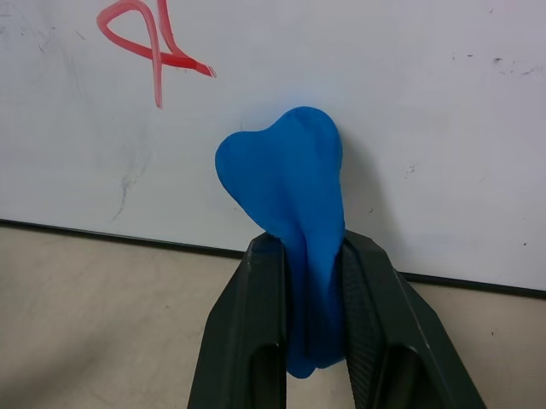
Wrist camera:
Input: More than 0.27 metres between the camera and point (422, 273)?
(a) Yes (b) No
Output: b
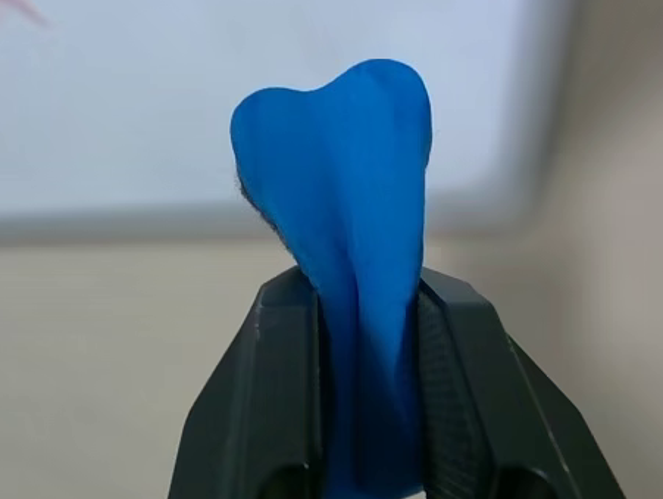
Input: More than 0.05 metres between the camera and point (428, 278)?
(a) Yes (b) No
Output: a
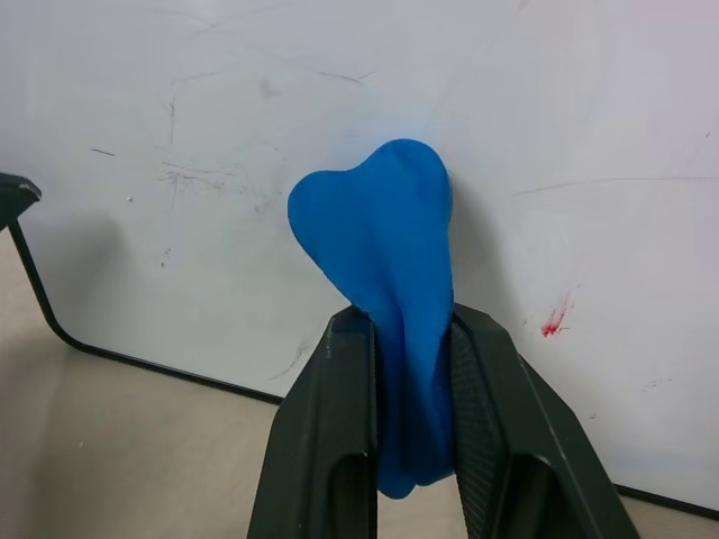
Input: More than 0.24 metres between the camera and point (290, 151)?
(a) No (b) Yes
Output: a
